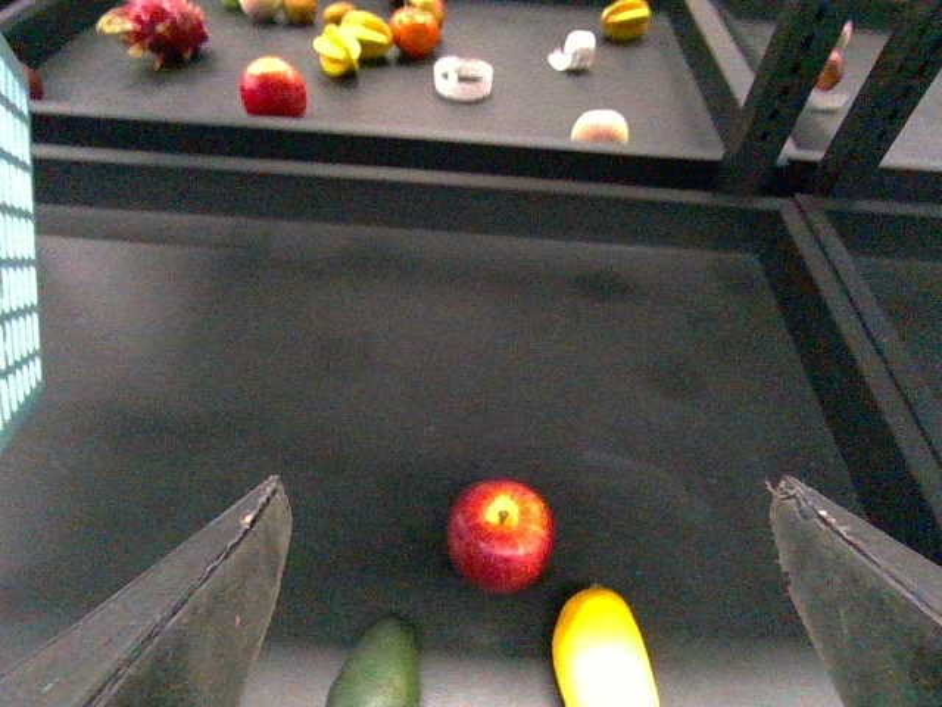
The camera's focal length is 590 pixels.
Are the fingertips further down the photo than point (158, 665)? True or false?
False.

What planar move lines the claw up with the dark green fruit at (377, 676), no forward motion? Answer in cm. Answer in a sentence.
Slide 6.6 centimeters left and 27.6 centimeters down.

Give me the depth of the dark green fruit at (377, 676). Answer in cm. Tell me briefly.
Maybe 35.6 centimeters.

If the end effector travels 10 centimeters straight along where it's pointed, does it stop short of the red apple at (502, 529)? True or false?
true

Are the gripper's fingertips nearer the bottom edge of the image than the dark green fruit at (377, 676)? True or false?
False.

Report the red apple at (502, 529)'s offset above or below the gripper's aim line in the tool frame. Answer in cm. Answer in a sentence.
It's 24.3 centimeters down in the gripper's frame.

